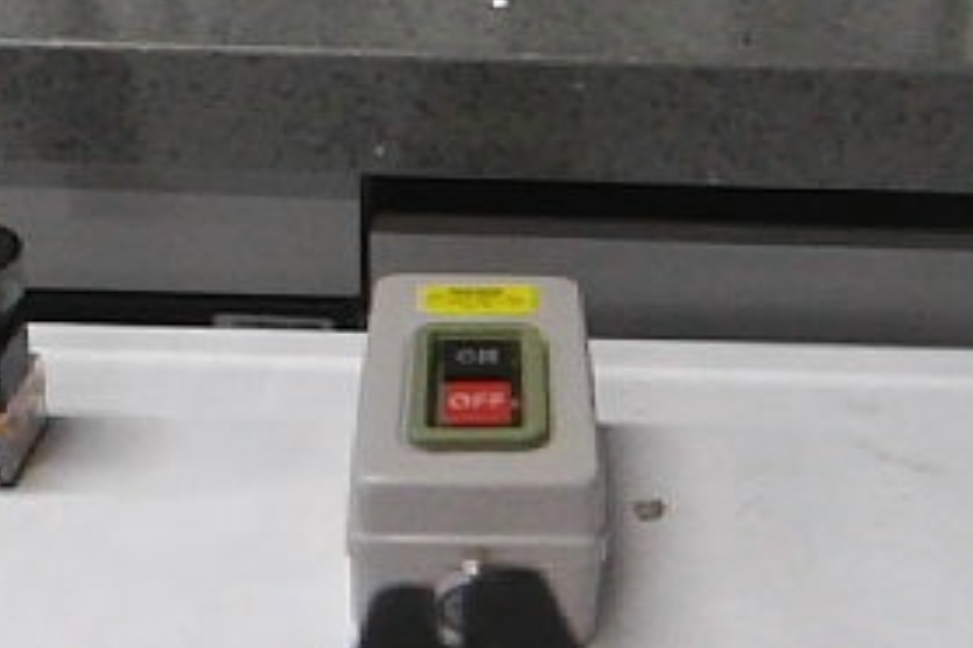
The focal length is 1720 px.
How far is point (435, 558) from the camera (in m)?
0.387
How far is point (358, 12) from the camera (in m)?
0.521
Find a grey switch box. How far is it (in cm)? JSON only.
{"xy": [474, 429], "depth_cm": 39.3}
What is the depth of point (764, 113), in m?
0.490
